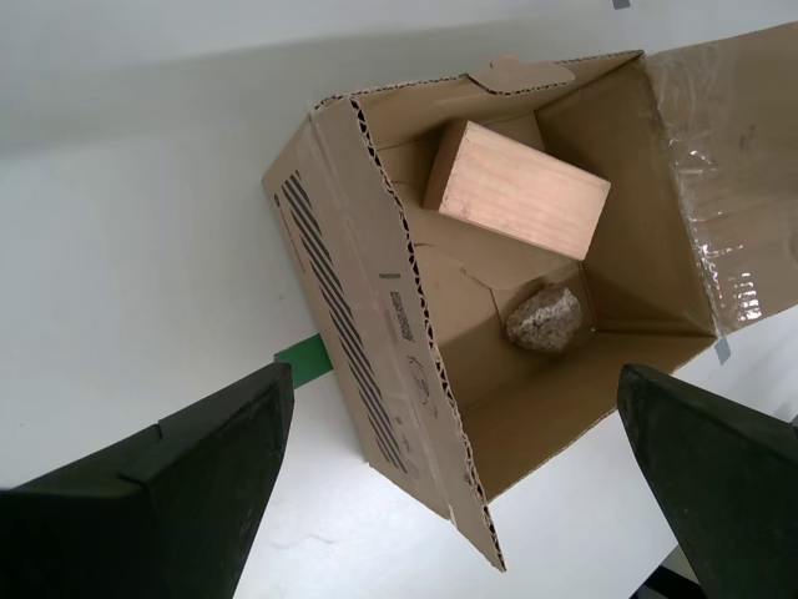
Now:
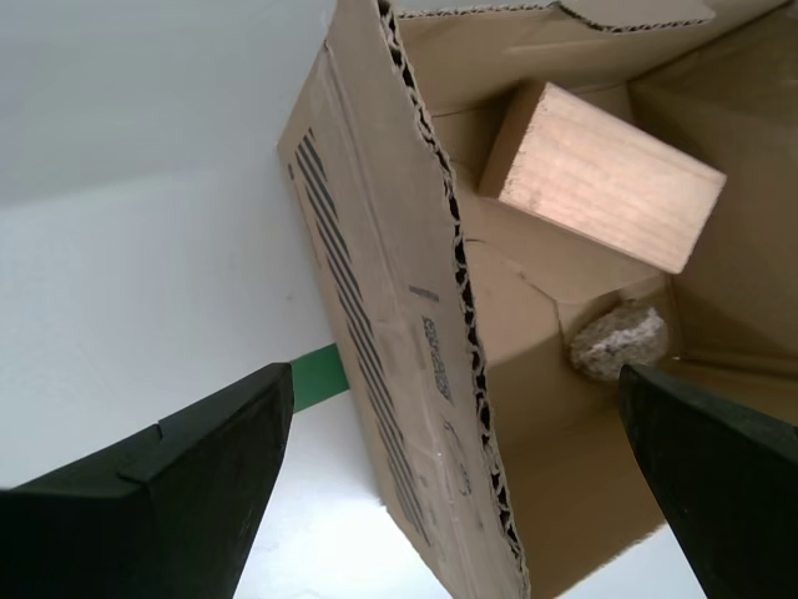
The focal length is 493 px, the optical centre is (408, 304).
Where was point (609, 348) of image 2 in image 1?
[535, 323]
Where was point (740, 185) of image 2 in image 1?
[621, 189]
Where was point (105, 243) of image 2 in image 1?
[132, 265]
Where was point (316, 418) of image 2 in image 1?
[307, 394]
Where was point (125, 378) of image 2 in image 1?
[154, 371]
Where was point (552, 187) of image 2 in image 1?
[479, 200]
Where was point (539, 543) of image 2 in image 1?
[487, 465]
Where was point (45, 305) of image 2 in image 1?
[89, 316]
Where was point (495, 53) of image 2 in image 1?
[426, 105]
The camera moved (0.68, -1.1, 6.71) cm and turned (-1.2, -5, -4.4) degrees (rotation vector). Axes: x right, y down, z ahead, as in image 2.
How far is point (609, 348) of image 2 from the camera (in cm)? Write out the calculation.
Same point in image 1: (535, 323)
Lens distortion: small
Corrected for the turn = (535, 323) rotated by (1.2, 5, 4.4) degrees = (580, 325)
Disparity in x = 580 − 609 = -29 px
Pixels from centre = 580 − 408 = 172 px
Depth = (focal length × move right − pixels from centre × move ahead) / disparity = (493 × 0.68 − 172 × 6.71) / (-29) = (335.24 − 1154.12) / (-29) = -818.88 / (-29) = 28.2 cm
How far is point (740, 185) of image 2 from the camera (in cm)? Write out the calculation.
Same point in image 1: (621, 189)
Lens distortion: small
Corrected for the turn = (621, 189) rotated by (1.2, 5, 4.4) degrees = (685, 192)
Disparity in x = 685 − 740 = -55 px
Pixels from centre = 685 − 408 = 277 px
Depth = (focal length × move right − pixels from centre × move ahead) / disparity = (493 × 0.68 − 277 × 6.71) / (-55) = (335.24 − 1858.67) / (-55) = -1523.43 / (-55) = 27.7 cm
